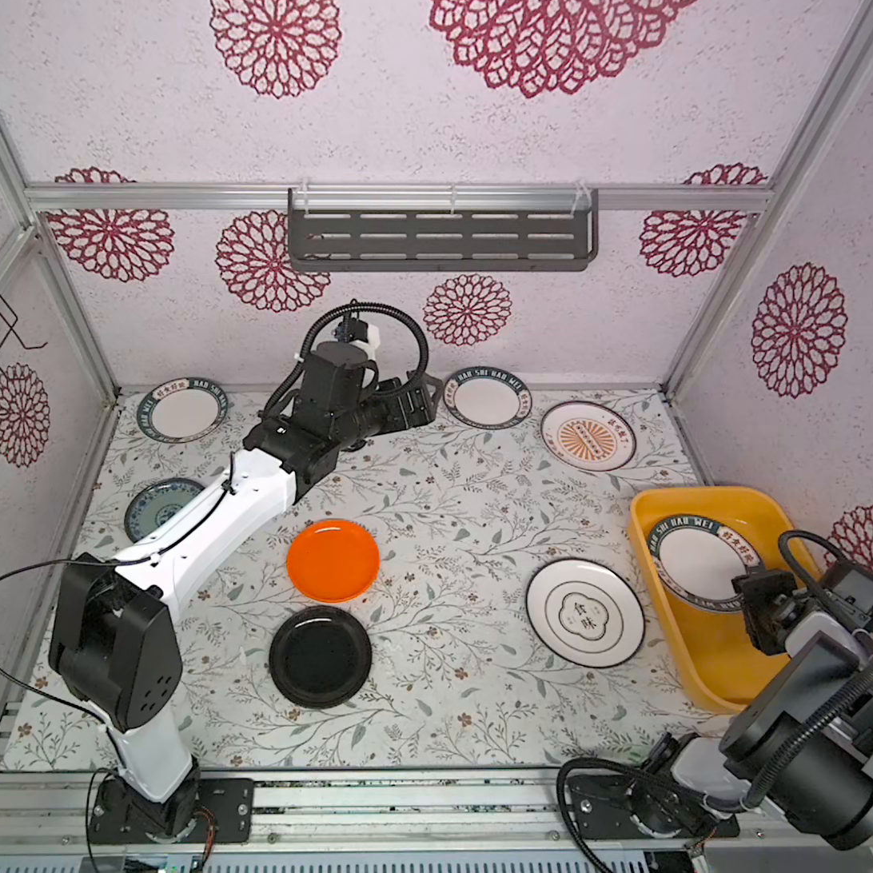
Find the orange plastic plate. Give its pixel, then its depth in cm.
(331, 560), 98.9 cm
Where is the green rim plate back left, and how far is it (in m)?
(173, 411), 1.206 m
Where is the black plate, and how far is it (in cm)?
(320, 656), 87.6 cm
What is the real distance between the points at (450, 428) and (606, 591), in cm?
41.6
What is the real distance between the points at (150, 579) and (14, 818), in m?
0.550
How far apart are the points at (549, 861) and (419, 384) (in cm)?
60.1
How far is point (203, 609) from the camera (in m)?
0.936
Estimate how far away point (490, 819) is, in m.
0.753
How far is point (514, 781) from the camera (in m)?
0.786
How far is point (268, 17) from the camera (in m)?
0.781
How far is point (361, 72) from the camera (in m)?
0.833
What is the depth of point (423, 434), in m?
1.171
